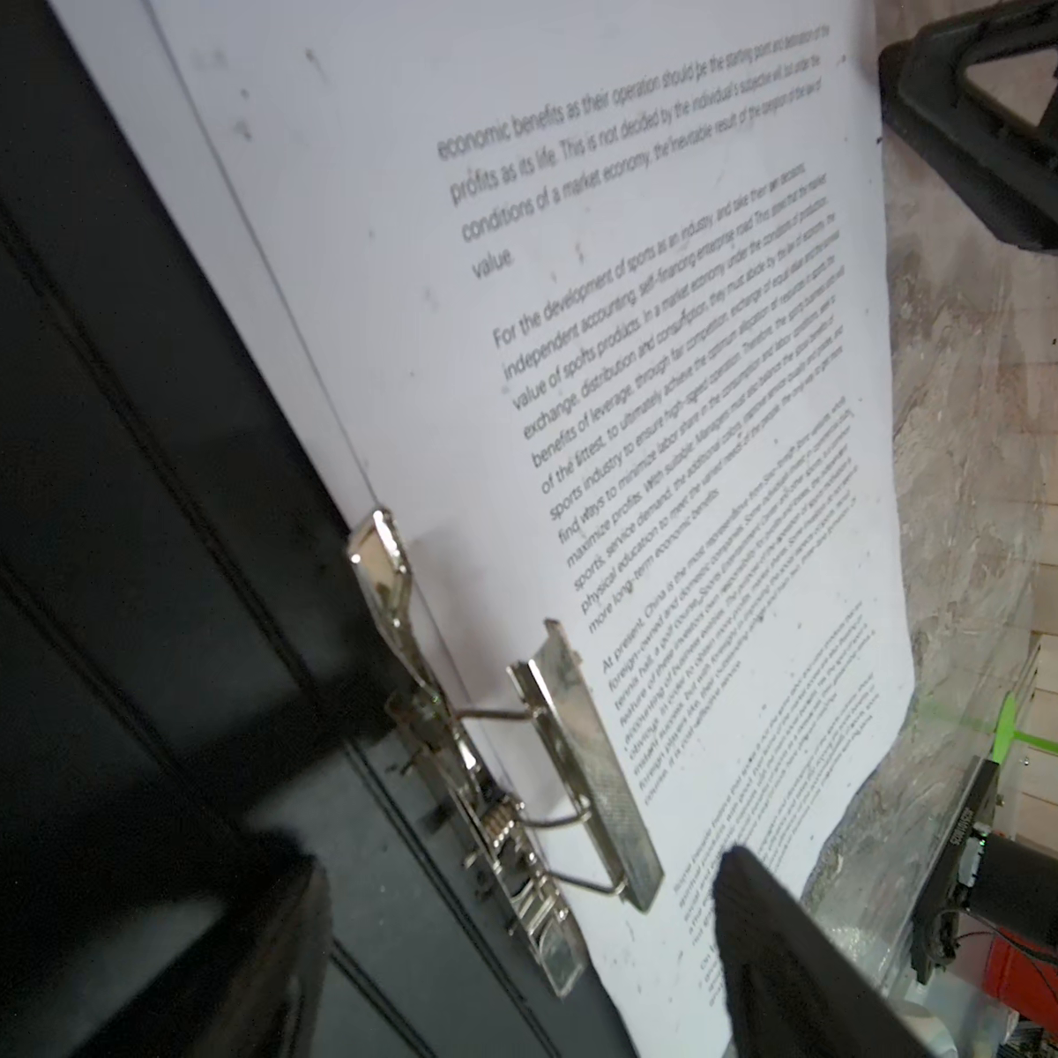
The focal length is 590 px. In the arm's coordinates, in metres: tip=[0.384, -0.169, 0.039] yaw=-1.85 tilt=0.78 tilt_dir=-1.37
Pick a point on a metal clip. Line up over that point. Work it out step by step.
Metal clip: pixel (498, 807)
Where the gripper would land: (437, 824)
Error right in the picture ≈ 0.011 m
Error up in the picture ≈ 0.000 m
Picture right, in the arm's axes = (cos(yaw), sin(yaw)) = (cos(-1.85), sin(-1.85)) = (-0.276, -0.961)
Picture up, in the arm's axes = (-sin(yaw), cos(yaw)) = (0.961, -0.276)
Move = error right × picture right + error up × picture up = 0.011 × (-0.276, -0.961) + 0.000 × (0.961, -0.276) = (-0.003, -0.011) m
Goal = tip + move = (0.384, -0.169) + (-0.003, -0.011) = (0.381, -0.180) m
Length of the move = √((-0.003)² + (-0.011)²) = 0.011 m
Already lined up (within 0.02 m)? 0.011 < 0.02, so yes
